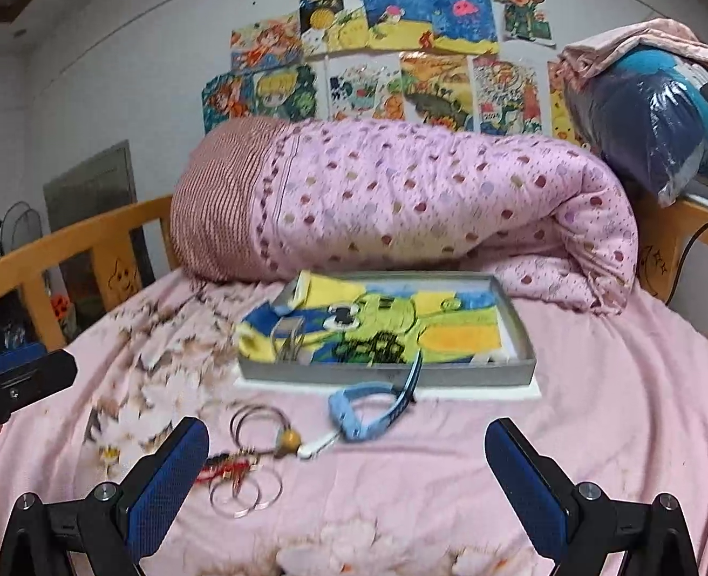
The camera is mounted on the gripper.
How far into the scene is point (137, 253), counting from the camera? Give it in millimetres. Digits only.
1509
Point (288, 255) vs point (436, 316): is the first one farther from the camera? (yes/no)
Yes.
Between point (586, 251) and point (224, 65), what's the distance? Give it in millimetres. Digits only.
1410
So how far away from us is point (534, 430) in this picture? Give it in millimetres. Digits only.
256
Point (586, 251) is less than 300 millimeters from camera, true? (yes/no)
No.
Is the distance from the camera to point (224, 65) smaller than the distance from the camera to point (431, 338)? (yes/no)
No.
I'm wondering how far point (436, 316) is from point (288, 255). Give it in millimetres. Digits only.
284
